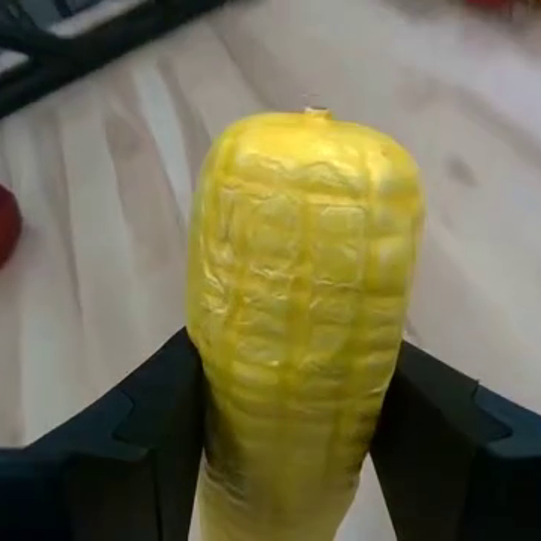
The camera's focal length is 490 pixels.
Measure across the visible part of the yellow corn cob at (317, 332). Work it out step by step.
Actual size ~ 3.6 cm
Edge pixels: (185, 314), (401, 344)
Apparent size = sqrt((401 - 185)**2 + (344 - 314)**2) = 218 px
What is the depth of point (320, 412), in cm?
7.8
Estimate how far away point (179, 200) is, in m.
0.367
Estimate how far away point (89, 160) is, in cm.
44.4
